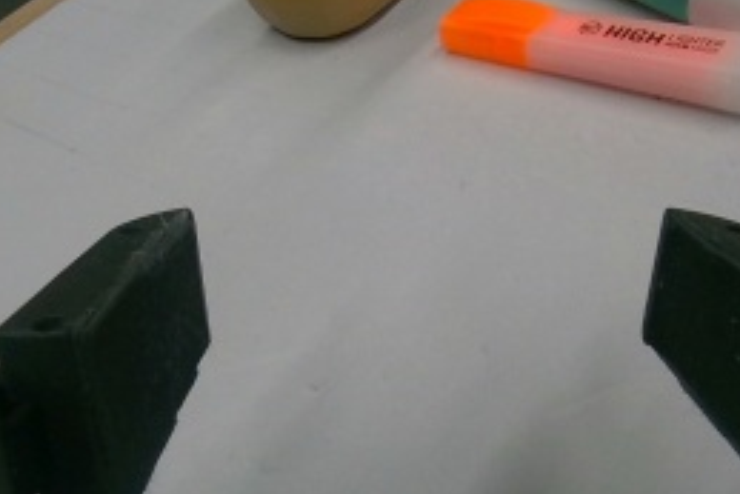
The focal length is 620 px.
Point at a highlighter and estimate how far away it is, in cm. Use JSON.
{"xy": [624, 55], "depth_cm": 19.4}
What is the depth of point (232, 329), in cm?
18.2
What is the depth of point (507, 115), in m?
0.210
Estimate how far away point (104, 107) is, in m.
0.284
